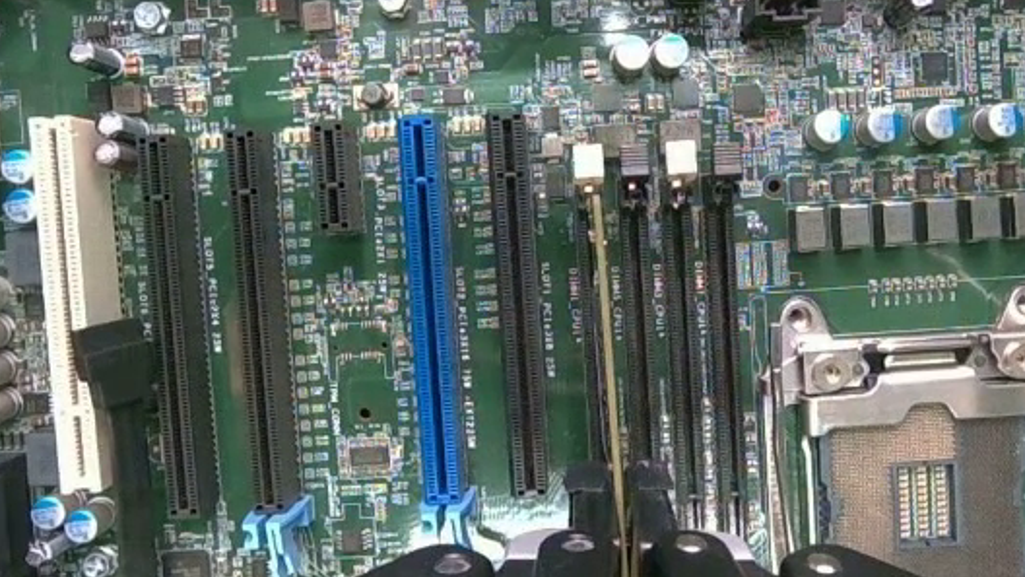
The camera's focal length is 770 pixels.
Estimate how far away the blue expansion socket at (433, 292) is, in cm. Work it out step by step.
Physical size: about 9.4 cm
Edges: (422, 114), (448, 522)
Size in pixels = sqrt((448 - 422)^2 + (522 - 114)^2) = 409 px
Depth = focal length * physical size / size in pixels = 770 * 9.4 / 409 = 17.7 cm
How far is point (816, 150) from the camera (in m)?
0.186
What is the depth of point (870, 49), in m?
0.185
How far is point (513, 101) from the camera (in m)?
0.185
